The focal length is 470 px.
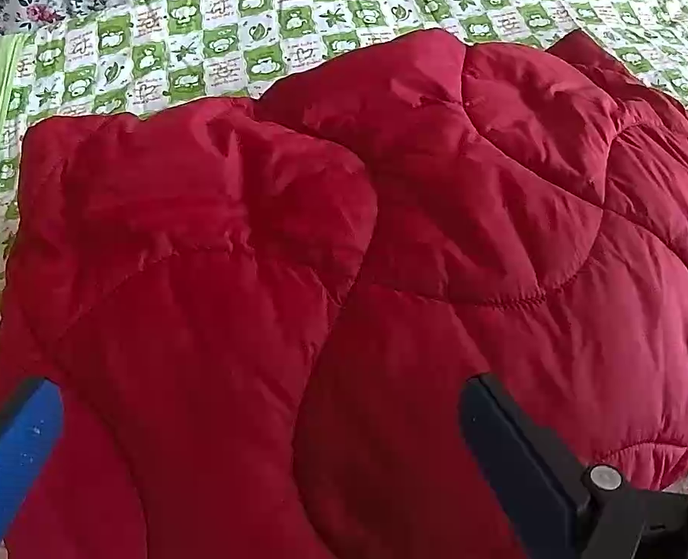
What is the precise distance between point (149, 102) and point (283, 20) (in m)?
0.164

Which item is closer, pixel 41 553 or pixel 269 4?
pixel 41 553

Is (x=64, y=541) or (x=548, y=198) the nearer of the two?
(x=64, y=541)

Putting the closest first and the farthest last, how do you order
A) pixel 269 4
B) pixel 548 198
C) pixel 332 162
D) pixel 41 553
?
1. pixel 41 553
2. pixel 548 198
3. pixel 332 162
4. pixel 269 4

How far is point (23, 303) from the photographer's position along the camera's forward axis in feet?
0.641

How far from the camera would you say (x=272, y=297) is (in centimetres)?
18.9

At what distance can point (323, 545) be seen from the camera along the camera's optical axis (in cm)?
15.0

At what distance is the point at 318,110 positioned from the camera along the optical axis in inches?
10.20

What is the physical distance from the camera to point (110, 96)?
0.400 meters

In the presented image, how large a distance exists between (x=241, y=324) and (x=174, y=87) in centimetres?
32.6

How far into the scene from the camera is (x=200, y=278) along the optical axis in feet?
0.642

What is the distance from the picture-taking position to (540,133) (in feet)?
0.769

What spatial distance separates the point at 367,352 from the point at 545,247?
8.8cm

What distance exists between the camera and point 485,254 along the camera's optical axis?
18.8cm

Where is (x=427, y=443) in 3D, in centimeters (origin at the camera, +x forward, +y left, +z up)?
(15.8, -3.1, -5.8)

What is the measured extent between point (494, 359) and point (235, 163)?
0.157m

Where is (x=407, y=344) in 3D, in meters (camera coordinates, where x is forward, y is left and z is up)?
(0.173, -0.024, -0.024)

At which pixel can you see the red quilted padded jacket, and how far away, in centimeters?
[360, 323], 18.1 centimeters
